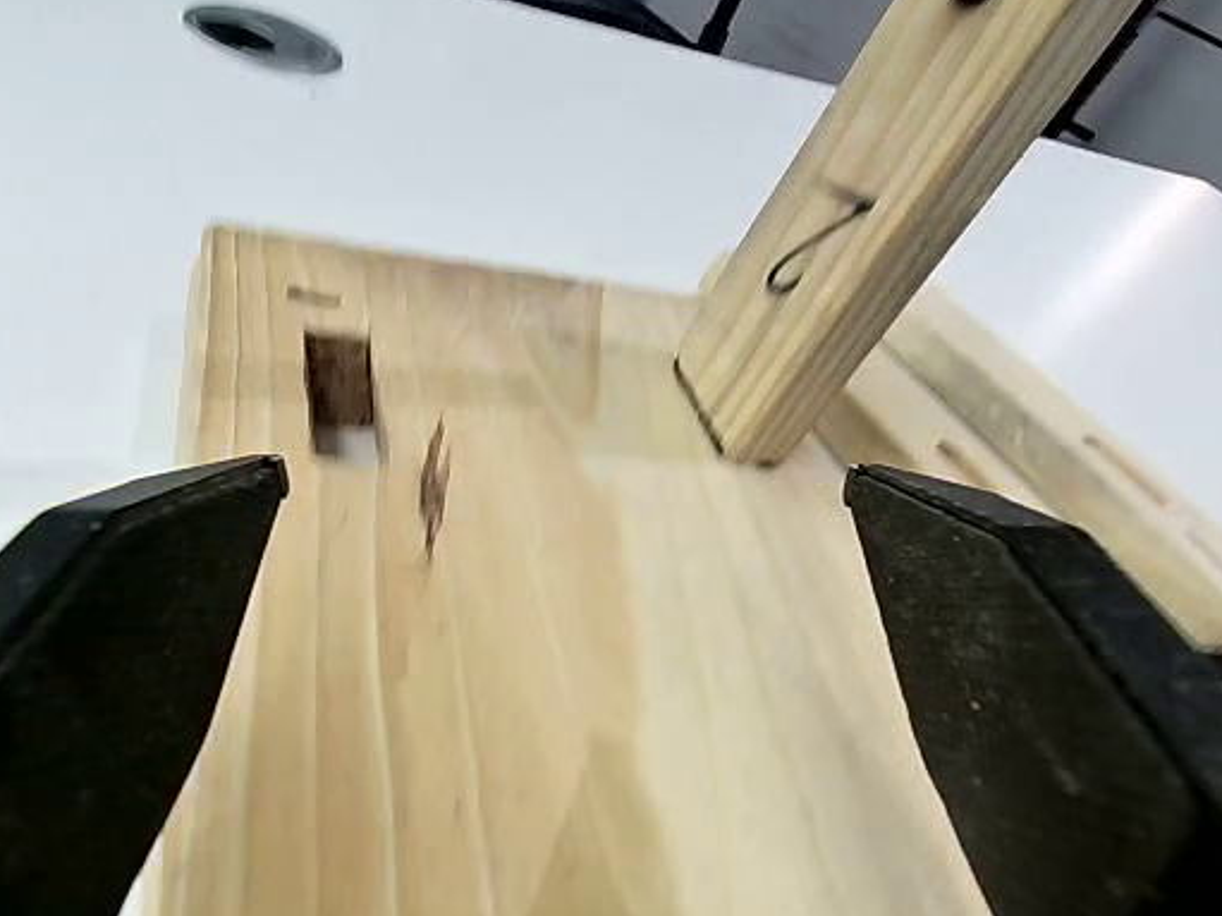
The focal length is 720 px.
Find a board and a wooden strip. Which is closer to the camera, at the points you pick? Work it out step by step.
Board: at (565, 685), depth ≈ 12.5 cm
Wooden strip: at (952, 87), depth ≈ 14.6 cm
Compare the depths: 12.5 < 14.6
Answer: board
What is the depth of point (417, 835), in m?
0.103
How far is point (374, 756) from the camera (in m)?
0.108
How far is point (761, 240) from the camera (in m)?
0.185
